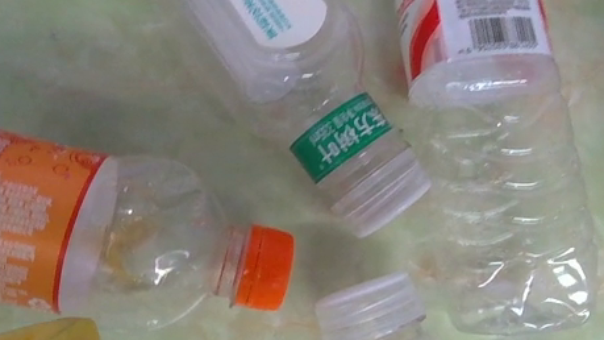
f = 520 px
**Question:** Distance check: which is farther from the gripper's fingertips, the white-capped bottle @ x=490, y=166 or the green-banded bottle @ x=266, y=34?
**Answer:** white-capped bottle

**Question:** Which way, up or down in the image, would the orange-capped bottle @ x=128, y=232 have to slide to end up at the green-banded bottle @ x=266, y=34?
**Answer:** up

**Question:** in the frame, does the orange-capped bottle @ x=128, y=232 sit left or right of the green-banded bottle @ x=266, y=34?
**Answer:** left

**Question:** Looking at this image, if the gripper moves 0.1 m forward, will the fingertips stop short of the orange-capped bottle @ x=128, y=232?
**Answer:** No.

